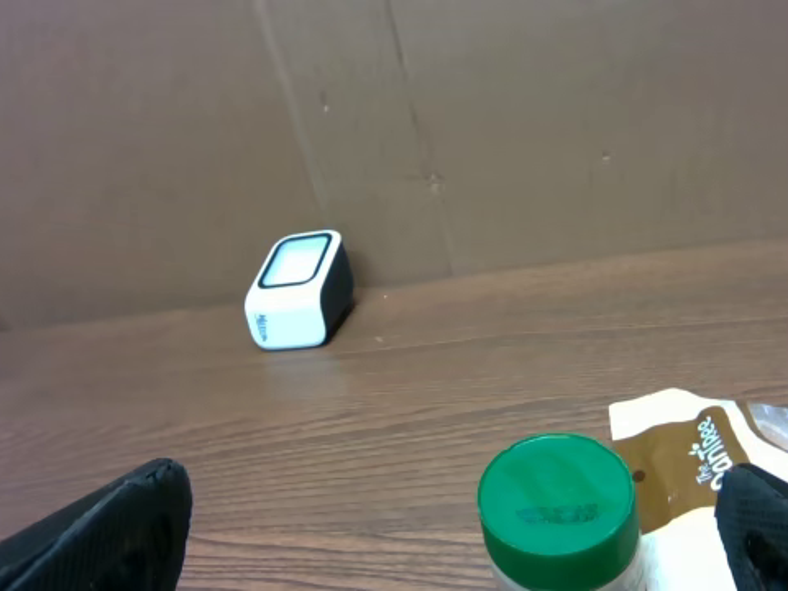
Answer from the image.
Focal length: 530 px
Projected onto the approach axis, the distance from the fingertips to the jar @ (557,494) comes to 9.2 centimeters.
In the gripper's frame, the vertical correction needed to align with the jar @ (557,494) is 9.5 centimeters down.
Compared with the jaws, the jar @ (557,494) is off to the right.
